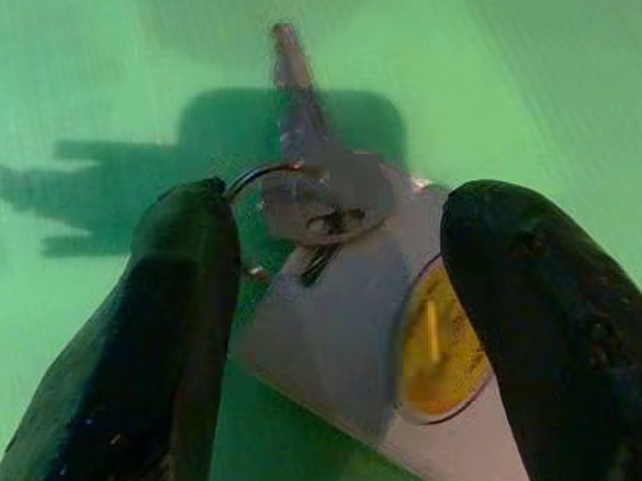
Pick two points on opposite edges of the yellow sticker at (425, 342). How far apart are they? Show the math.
Real size ≈ 2.0 cm
Endpoints: (406, 302), (458, 413)
Size in the image = √((458 - 406)² + (413 - 302)²) = 123 px
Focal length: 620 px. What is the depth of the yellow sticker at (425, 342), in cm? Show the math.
Distance = focal length · real size / size in the image = 620 · 2.0 / 123 = 10.1 cm
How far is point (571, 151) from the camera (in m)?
0.131
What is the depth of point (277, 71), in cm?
13.0
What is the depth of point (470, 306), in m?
0.102
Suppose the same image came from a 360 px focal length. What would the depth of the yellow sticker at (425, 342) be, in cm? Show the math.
Distance = focal length · real size / size in the image = 360 · 2.0 / 123 = 5.9 cm
